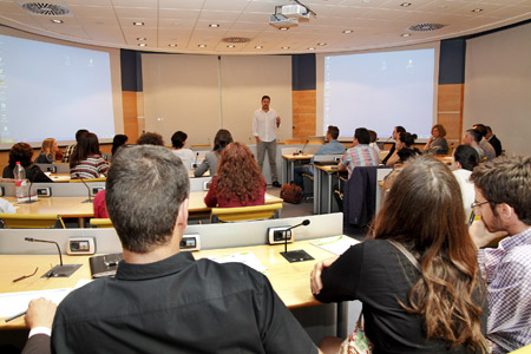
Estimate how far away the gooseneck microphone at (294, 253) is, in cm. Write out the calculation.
Edges: (303, 219), (303, 261)
Actual size parallel to the image plane ≈ 24.2 cm
Size in the image = 261 − 219 = 42 px
Focal length ≈ 410 px
Depth = focal length × actual size ÷ size in the image = 410 × 24.2 ÷ 42 = 236.2 cm
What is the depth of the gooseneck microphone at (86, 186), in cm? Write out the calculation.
Edges: (76, 173), (89, 202)
Actual size parallel to the image plane ≈ 32.2 cm
Size in the image = √((89 − 76)² + (202 − 173)²) = 32 px
Depth = focal length × actual size ÷ size in the image = 410 × 32.2 ÷ 32 = 412.6 cm
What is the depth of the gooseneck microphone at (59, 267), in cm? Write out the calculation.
Edges: (25, 237), (68, 277)
Actual size parallel to the image plane ≈ 31.3 cm
Size in the image = √((68 − 25)² + (277 − 237)²) = 59 px
Depth = focal length × actual size ÷ size in the image = 410 × 31.3 ÷ 59 = 217.5 cm
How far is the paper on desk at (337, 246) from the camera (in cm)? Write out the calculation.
Edges: (310, 242), (359, 241)
Actual size parallel to the image plane ≈ 31.0 cm
Size in the image = √((359 − 310)² + (242 − 241)²) = 49 px
Depth = focal length × actual size ÷ size in the image = 410 × 31.0 ÷ 49 = 259.4 cm
